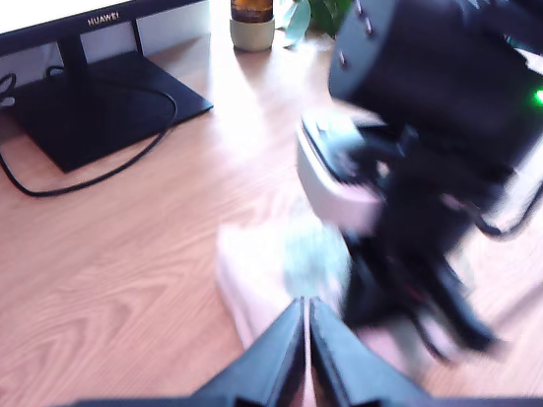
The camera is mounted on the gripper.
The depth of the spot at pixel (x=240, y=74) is 23.4 inches.
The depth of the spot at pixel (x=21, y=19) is 15.0 inches.
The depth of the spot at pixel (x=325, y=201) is 8.7 inches.
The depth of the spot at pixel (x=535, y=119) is 8.2 inches.
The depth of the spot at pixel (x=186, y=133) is 19.5 inches.
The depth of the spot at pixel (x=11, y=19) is 14.8 inches.
